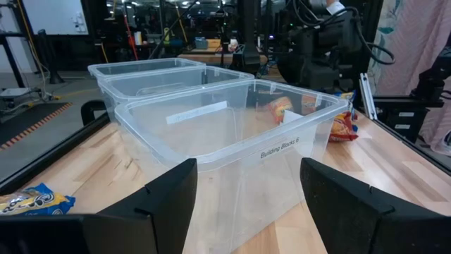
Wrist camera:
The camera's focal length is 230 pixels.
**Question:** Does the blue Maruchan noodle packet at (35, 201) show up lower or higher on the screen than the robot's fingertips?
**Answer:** lower

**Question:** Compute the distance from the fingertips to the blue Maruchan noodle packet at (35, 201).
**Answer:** 311 mm

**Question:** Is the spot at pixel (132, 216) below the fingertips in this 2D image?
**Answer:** yes

